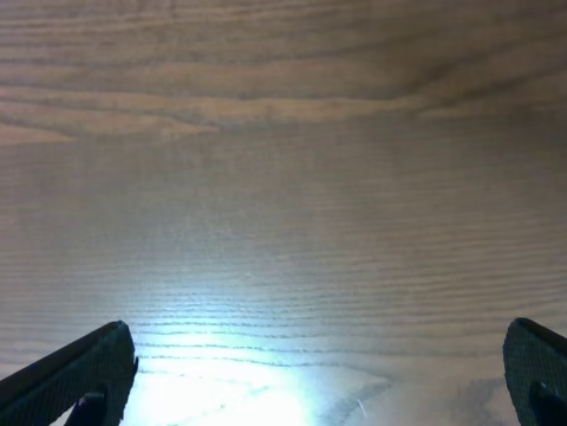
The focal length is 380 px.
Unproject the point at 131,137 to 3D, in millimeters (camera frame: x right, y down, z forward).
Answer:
(-108, -54, 282)

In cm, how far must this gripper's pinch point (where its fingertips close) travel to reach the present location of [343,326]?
17.7

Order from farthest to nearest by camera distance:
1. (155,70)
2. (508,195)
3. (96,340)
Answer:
(155,70) → (508,195) → (96,340)

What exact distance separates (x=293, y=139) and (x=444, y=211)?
115 millimetres

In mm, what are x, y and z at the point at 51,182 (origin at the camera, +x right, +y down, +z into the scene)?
(-168, -22, 290)

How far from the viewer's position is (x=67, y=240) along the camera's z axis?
28.8 cm

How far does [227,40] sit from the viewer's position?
273 millimetres

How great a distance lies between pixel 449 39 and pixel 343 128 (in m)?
0.094

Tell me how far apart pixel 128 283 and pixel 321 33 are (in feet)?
0.731

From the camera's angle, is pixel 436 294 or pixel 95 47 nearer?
pixel 436 294

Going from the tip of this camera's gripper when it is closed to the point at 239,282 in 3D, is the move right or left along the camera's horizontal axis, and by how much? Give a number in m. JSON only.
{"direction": "left", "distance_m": 0.037}

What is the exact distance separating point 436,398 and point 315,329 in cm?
9.5

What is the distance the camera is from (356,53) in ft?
0.855

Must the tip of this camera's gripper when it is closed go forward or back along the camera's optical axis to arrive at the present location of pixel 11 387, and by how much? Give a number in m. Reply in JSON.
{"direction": "back", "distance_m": 0.028}

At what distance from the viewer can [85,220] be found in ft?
0.939

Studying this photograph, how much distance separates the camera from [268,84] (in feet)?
0.882

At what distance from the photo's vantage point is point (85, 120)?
286 millimetres

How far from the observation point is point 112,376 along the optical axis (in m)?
0.090

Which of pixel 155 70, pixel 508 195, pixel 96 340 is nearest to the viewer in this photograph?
pixel 96 340

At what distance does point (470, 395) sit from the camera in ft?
0.824

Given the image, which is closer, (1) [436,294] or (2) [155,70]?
(1) [436,294]

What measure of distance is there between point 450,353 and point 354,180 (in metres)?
0.135

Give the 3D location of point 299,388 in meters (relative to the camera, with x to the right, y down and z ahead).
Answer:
(0.012, 0.122, 0.266)

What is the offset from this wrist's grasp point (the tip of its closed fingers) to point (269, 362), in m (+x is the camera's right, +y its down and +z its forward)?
(-0.016, 0.070, 0.174)

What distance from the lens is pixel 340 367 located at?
26.3 cm

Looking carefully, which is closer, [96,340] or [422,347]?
[96,340]

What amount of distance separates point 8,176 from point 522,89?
370 mm
